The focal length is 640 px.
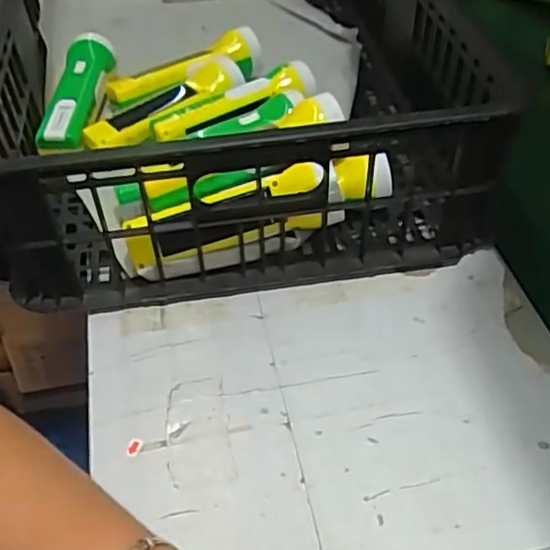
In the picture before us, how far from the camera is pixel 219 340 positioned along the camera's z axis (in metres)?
0.478

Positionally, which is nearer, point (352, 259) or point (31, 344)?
point (352, 259)

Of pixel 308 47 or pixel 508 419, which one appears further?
pixel 308 47

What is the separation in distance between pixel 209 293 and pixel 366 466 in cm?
18.8

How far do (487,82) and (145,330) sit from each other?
319mm

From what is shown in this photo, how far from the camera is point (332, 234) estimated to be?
21.02 inches

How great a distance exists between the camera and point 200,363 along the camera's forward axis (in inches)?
18.08

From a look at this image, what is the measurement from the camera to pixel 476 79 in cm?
51.3

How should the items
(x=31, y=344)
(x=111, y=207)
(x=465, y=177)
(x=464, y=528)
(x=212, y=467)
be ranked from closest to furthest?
(x=464, y=528) → (x=212, y=467) → (x=465, y=177) → (x=111, y=207) → (x=31, y=344)

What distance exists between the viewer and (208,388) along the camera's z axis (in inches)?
17.49

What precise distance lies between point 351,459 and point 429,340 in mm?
115

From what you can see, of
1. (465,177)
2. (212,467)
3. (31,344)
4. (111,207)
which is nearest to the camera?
(212,467)

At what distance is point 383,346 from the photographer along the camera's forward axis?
46.4 cm

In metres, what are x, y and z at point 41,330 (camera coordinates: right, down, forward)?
(-0.360, 0.088, 0.989)

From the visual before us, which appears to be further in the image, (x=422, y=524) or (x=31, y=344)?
(x=31, y=344)

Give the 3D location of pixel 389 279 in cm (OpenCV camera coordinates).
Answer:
(9.1, 0.5, 51.3)

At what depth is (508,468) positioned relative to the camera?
1.288 feet

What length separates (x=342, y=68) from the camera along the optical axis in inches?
25.56

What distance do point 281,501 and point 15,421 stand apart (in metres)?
0.161

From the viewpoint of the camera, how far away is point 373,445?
1.333ft

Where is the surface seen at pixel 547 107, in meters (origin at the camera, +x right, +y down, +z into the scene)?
(0.306, -0.185, 0.745)

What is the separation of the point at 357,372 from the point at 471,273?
0.444 feet
